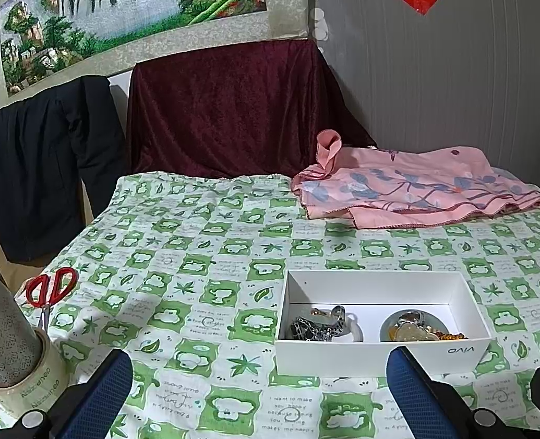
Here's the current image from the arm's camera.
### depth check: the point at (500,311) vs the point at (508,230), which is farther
the point at (508,230)

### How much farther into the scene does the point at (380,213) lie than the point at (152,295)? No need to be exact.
roughly 10 cm

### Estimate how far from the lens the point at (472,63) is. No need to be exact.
roughly 67 cm

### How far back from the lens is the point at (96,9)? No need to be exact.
roughly 71 cm

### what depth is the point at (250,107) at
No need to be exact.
roughly 63 cm

